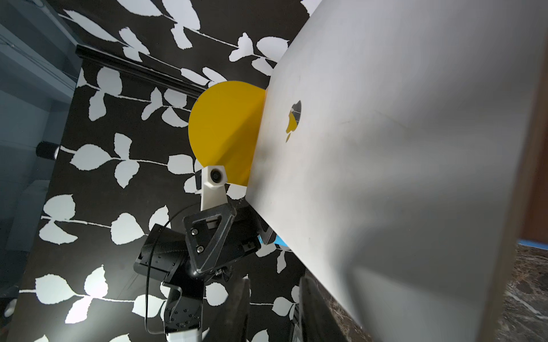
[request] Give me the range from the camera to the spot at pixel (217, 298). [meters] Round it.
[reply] about 0.74 m
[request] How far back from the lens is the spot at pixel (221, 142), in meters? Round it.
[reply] about 0.39 m
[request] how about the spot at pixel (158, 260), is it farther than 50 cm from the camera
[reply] no
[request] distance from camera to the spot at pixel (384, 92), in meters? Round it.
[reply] about 0.08 m
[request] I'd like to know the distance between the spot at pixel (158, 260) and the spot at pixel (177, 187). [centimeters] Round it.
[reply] about 47 cm
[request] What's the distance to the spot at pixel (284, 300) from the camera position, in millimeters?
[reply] about 840 mm
